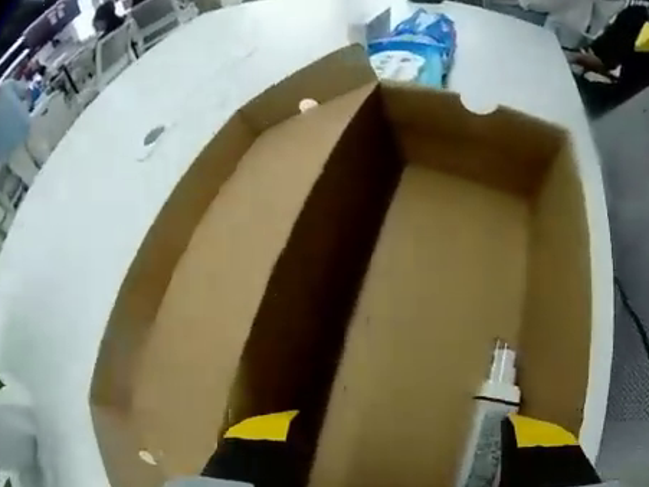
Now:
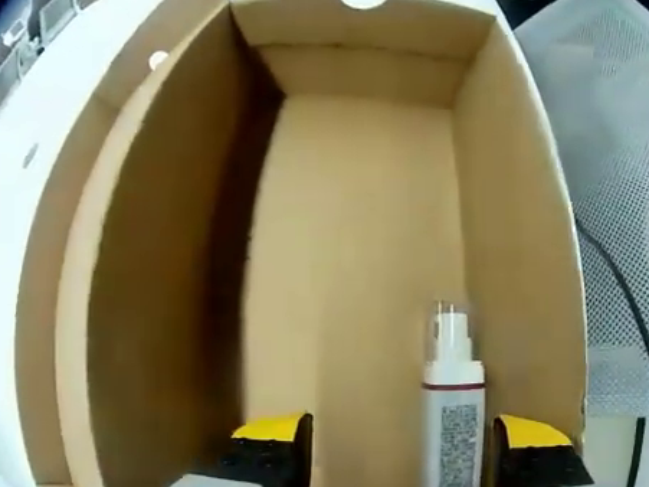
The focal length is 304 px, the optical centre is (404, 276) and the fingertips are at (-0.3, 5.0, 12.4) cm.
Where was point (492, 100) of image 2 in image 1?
[559, 200]
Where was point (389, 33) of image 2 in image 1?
[492, 134]
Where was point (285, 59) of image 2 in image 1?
[411, 135]
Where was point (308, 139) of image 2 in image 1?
[422, 201]
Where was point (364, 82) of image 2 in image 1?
[468, 165]
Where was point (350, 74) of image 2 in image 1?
[459, 157]
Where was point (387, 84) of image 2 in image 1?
[485, 169]
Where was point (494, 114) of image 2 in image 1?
[559, 210]
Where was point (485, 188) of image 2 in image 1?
[545, 262]
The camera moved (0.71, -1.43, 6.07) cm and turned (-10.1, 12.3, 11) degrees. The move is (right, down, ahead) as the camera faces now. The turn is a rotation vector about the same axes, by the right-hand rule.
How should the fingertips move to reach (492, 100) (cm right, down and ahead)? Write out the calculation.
Match in image 1: (559, 200)
Lens distortion: too large to triangulate
Depth: about 13.6 cm
Right of the camera: about 4.7 cm
Down from the camera: about -9.3 cm
From the fingertips = (right, down, depth) - fingertips = (4.7, -9.3, 13.6) - (-0.3, 5.0, 12.4) = (5.0, -14.3, 1.2) cm
Between the fingers? no
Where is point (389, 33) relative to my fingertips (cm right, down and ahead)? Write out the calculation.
Match in image 1: (492, 134)
Lens distortion: too large to triangulate
Depth: about 13.5 cm
Right of the camera: about -0.9 cm
Down from the camera: about -14.1 cm
From the fingertips = (right, down, depth) - fingertips = (-0.9, -14.1, 13.5) - (-0.3, 5.0, 12.4) = (-0.6, -19.1, 1.1) cm
Between the fingers? no
